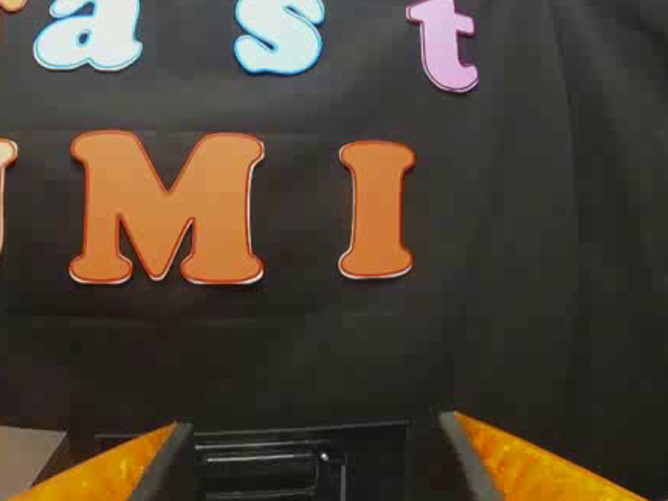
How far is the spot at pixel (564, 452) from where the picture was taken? 1.148 m.
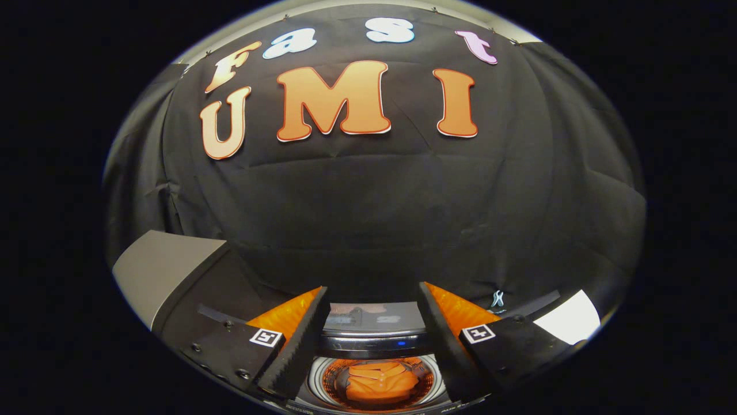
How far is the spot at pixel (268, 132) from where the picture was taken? 0.507 m.
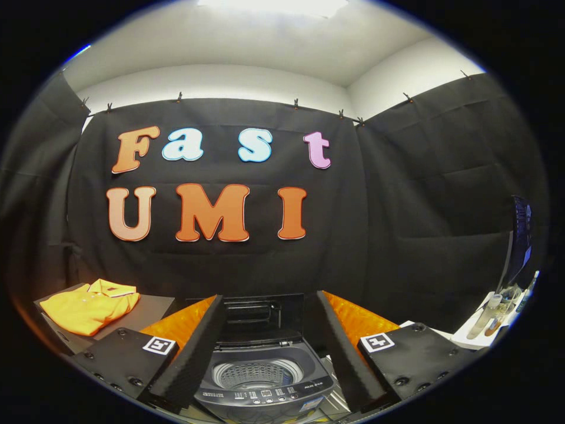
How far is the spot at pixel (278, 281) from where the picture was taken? 0.964 m.
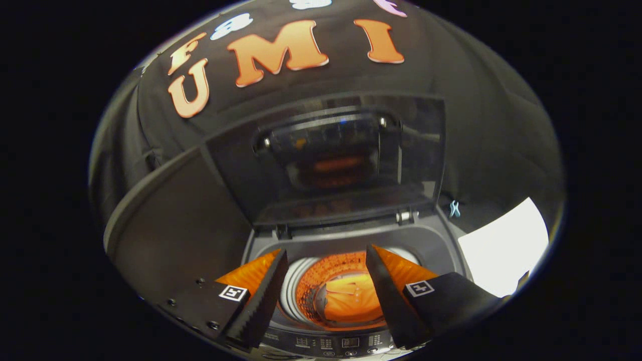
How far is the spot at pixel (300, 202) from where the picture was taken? 0.321 m.
